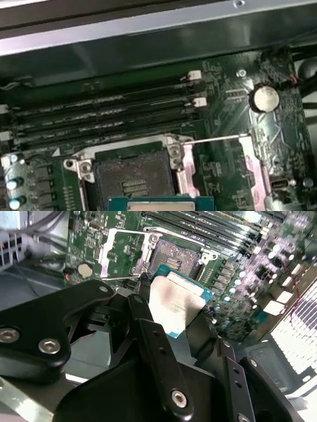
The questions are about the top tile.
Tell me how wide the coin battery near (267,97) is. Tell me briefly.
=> In reality, the coin battery near (267,97) is 0.9 inches wide.
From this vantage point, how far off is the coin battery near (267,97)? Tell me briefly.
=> The coin battery near (267,97) has a depth from the camera of 11.4 inches.
